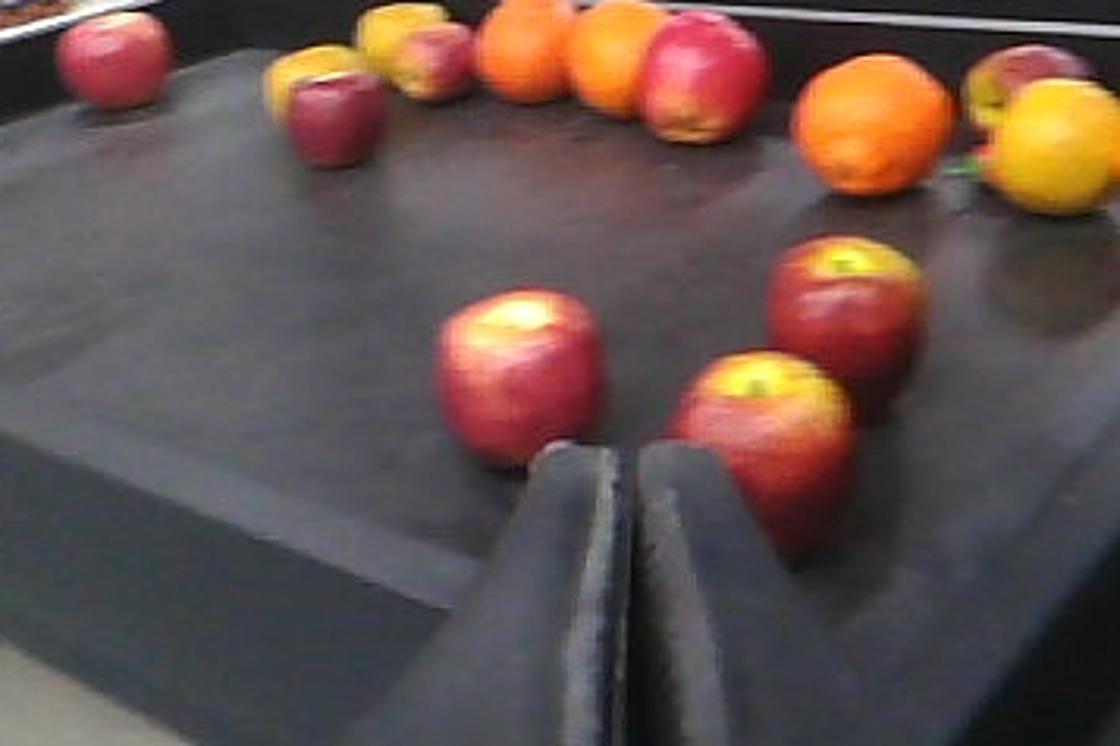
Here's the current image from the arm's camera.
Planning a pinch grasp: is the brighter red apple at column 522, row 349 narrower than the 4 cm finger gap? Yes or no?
No.
